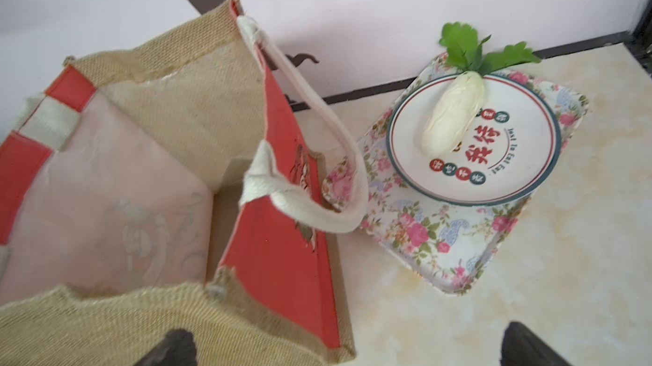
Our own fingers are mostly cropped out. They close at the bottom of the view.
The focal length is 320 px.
How long is a straight line from the fingertips to the bag at (x=142, y=218)? Tell me briefly. Answer: It measures 0.363 metres.
Tell me the along-axis distance from the gripper's tips to the plate at (x=504, y=156). Tell me briefly. Answer: 0.284 metres in the pointing direction.
How much do the fingers need to go left or right to get in line with the plate at (x=504, y=156)? Tell me briefly. Answer: Roughly 0.187 metres to the right.
